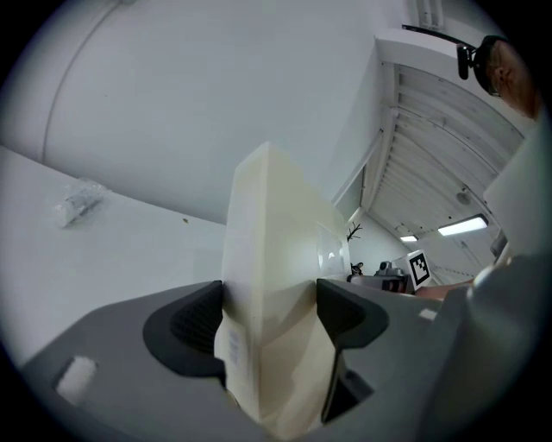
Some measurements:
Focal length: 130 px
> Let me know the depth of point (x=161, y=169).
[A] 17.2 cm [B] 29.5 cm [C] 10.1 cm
[B] 29.5 cm
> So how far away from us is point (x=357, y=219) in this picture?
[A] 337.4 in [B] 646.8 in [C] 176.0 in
[C] 176.0 in
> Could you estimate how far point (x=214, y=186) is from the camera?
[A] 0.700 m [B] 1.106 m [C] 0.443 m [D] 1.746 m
[C] 0.443 m
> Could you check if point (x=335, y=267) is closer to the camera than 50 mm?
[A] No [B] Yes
[A] No
